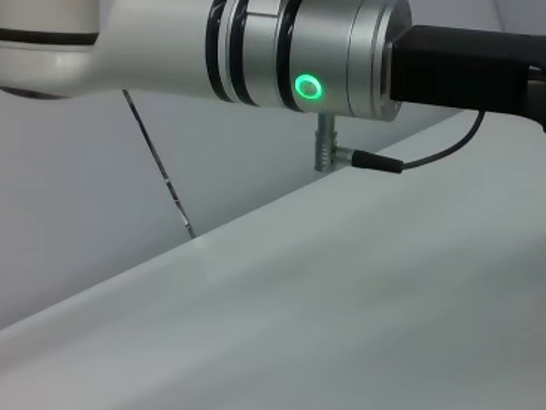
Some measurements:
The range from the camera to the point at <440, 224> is 64.6 cm.
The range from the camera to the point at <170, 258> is 79.8 cm.
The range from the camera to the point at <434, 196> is 70.4 cm.
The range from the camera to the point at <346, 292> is 60.1 cm.
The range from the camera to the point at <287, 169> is 87.3 cm.
